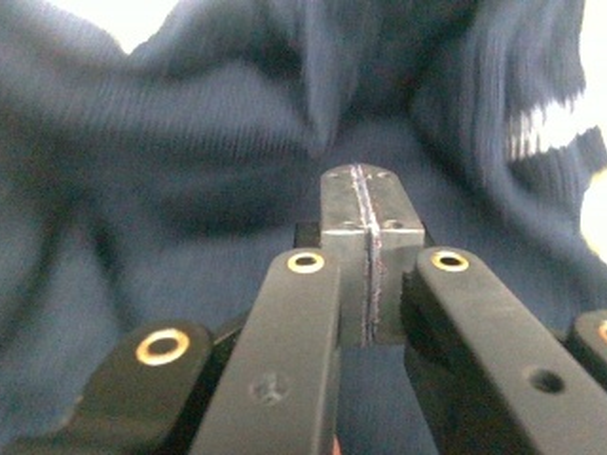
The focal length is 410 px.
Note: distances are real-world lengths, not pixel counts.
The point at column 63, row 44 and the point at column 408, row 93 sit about 5in from each other.
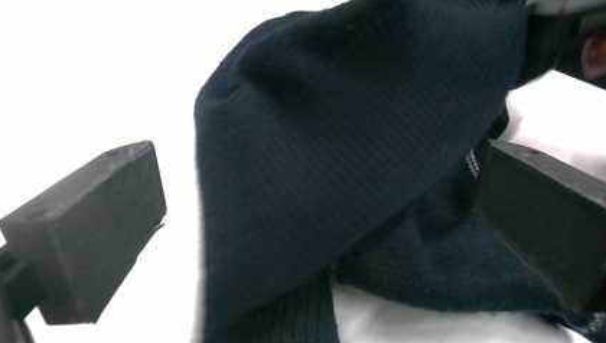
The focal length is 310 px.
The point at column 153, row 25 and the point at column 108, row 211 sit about 12in from each other.
